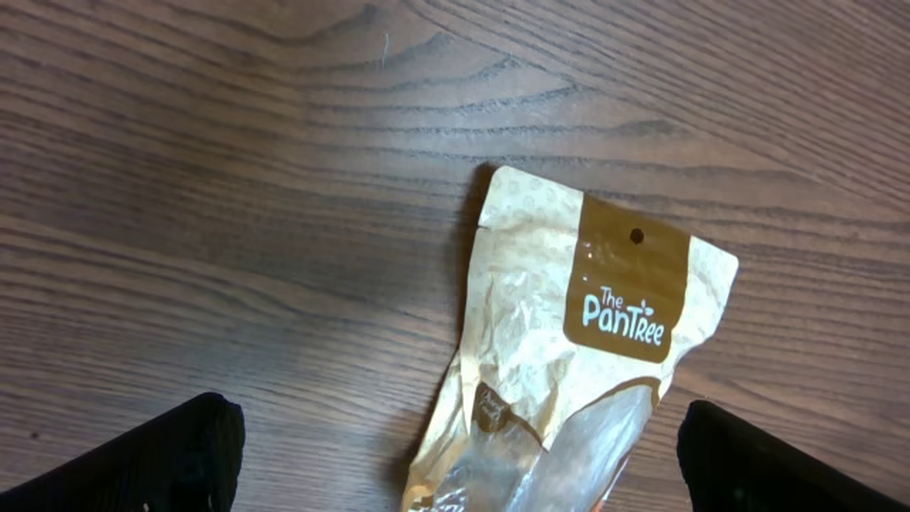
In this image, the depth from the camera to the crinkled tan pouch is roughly 20.3 cm.
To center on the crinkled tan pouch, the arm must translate right.
